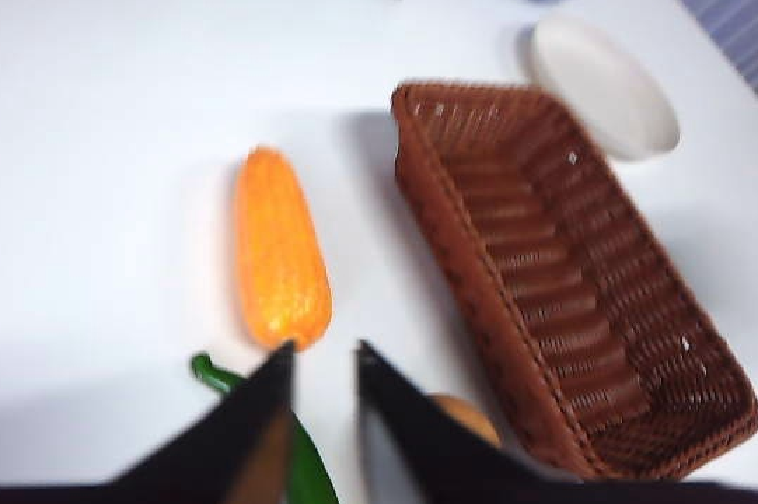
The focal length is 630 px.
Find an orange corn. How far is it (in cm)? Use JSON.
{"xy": [276, 248], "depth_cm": 34.2}
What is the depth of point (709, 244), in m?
0.642
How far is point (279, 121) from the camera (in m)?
0.463
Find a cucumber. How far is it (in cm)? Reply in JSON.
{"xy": [315, 500], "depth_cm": 29.2}
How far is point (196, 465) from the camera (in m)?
0.082
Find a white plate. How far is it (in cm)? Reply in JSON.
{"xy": [603, 86], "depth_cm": 72.9}
